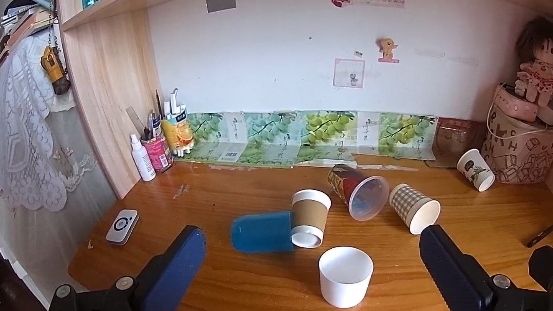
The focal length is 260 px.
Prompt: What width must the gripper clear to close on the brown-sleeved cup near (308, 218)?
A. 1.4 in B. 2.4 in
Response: B

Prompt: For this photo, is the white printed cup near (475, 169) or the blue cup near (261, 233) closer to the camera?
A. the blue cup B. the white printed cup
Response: A

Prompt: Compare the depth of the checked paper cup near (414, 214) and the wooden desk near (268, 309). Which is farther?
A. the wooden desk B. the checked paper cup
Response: B

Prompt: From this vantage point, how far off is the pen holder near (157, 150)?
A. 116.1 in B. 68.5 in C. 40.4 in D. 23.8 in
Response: D

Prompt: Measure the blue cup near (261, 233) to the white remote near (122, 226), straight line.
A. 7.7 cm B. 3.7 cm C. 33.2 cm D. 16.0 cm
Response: C

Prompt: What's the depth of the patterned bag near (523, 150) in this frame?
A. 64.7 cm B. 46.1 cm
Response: B

